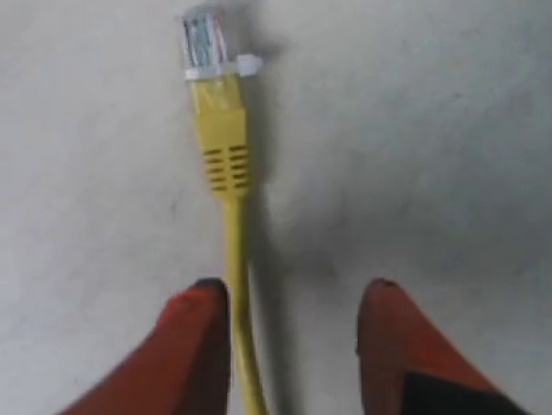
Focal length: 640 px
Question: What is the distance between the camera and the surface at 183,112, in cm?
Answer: 14.5

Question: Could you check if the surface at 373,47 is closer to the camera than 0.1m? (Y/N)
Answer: N

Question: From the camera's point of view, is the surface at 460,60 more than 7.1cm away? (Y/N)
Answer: Y

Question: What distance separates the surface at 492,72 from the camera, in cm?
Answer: 14.3

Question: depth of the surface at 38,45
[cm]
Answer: 14.3

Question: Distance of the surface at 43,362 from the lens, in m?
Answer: 0.151

